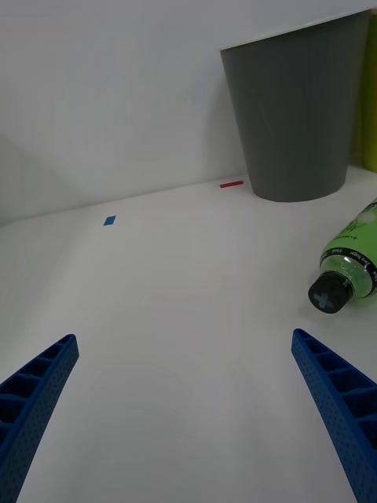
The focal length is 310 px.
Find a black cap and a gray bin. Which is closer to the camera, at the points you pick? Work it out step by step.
Black cap: pixel (329, 292), depth ≈ 25.5 cm
Gray bin: pixel (294, 111), depth ≈ 40.9 cm
Depths: 25.5 < 40.9
Closer: black cap
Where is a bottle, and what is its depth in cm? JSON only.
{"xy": [349, 264], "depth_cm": 26.6}
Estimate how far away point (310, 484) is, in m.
0.180
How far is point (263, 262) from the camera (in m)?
0.373
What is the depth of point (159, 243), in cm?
47.2
